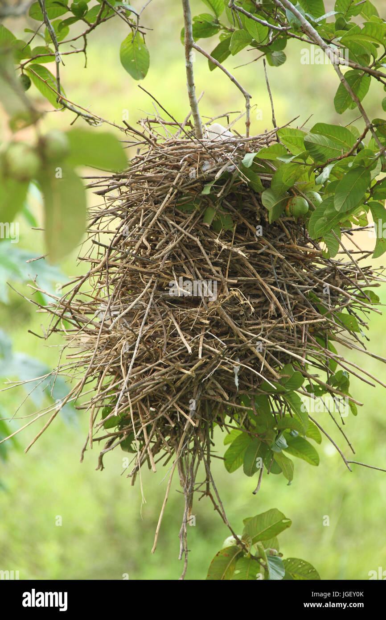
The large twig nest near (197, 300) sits 1.39 meters from the camera.
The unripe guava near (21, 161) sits 0.72 meters from the camera.
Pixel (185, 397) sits 1.37 meters from the camera.
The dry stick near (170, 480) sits 1.25 meters from the camera.
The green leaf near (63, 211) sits 0.72 meters from the camera.
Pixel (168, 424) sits 1.40 meters from the camera.
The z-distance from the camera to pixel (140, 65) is 1.54 meters.
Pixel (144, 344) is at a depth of 1.35 meters.
